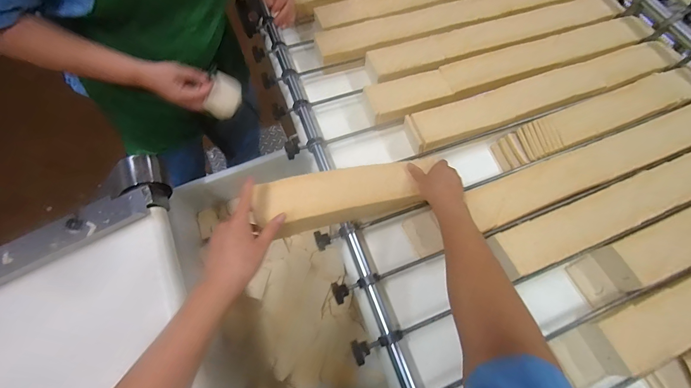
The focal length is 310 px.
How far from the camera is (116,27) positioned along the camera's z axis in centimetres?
56.7

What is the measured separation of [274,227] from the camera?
0.41 m

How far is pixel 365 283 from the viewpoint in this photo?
50.2 centimetres

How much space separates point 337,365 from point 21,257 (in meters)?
0.71

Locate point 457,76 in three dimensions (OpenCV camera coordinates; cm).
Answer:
(24.1, -25.4, 66.9)

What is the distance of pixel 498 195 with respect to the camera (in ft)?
1.83

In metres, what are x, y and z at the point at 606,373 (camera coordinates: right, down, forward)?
(0.403, 0.278, 0.478)

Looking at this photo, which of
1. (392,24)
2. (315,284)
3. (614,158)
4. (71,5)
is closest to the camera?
(71,5)

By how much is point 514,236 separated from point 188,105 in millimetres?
670

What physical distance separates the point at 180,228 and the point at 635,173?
0.99 meters

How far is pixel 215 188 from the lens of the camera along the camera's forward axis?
807 mm

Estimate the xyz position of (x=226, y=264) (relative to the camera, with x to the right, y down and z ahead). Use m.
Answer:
(-0.138, 0.082, 0.360)

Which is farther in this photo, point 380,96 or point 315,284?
point 315,284

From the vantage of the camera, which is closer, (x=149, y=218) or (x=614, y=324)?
(x=614, y=324)

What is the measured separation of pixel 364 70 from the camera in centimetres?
73.5

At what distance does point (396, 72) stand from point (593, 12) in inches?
20.32

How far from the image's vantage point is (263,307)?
80.0cm

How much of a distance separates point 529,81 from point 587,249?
1.184 ft

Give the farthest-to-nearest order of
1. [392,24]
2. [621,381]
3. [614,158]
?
[392,24] > [614,158] > [621,381]

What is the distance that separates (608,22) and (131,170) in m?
1.14

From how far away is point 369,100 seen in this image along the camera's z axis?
2.127ft

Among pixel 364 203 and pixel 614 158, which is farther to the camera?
pixel 614 158

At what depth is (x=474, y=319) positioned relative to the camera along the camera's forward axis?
0.35 m
